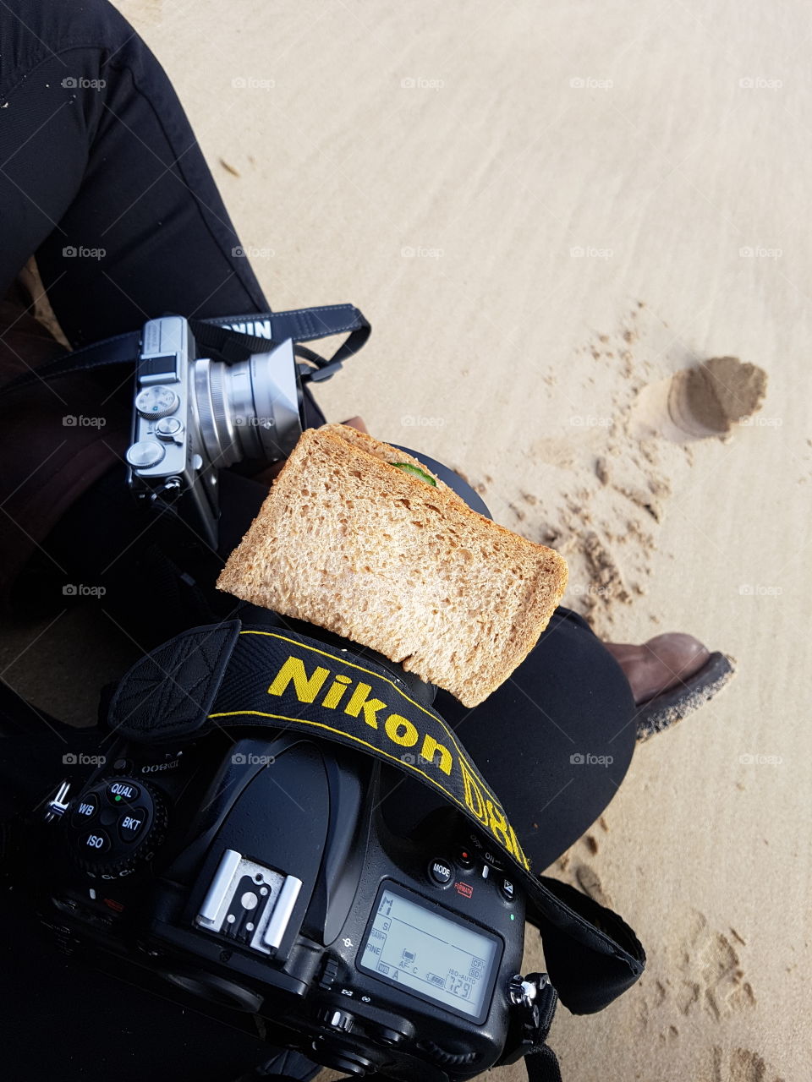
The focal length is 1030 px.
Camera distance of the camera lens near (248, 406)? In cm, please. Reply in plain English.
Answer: Looking through the camera, the camera lens near (248, 406) is about 43.5 centimetres away.
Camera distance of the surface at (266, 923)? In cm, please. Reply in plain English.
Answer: Looking through the camera, the surface at (266, 923) is about 29.0 centimetres away.
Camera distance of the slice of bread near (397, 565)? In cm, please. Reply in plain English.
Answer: Looking through the camera, the slice of bread near (397, 565) is about 36.7 centimetres away.
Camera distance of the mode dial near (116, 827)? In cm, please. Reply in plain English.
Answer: Looking through the camera, the mode dial near (116, 827) is about 29.6 centimetres away.
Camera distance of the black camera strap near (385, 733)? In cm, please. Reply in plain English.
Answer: Looking through the camera, the black camera strap near (385, 733) is about 31.8 centimetres away.
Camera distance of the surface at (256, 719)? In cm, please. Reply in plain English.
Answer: Looking through the camera, the surface at (256, 719) is about 30.6 centimetres away.
